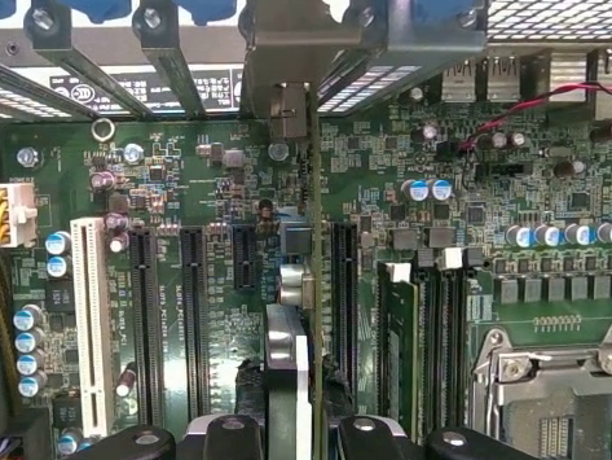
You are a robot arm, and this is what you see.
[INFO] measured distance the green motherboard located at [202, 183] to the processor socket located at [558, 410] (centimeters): 18
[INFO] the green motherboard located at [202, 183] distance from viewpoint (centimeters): 20
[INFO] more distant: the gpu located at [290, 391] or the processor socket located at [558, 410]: processor socket
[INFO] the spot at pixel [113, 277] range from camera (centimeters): 20
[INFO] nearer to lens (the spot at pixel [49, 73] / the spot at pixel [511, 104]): spot at pixel [49, 73]
